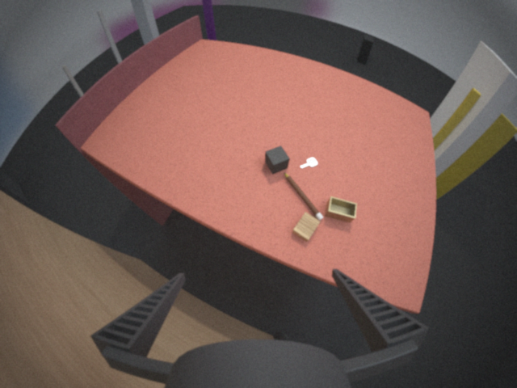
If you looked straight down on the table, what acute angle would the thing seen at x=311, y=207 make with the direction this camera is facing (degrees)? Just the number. 34
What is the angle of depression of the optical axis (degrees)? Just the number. 64
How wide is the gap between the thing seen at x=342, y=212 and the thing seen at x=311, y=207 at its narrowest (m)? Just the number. 0.007
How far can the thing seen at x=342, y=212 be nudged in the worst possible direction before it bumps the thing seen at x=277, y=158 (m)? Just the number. 0.128
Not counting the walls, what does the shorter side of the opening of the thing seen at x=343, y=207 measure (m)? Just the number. 0.031
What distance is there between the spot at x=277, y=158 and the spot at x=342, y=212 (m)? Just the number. 0.200
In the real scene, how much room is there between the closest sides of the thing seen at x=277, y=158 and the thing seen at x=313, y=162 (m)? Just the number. 0.032
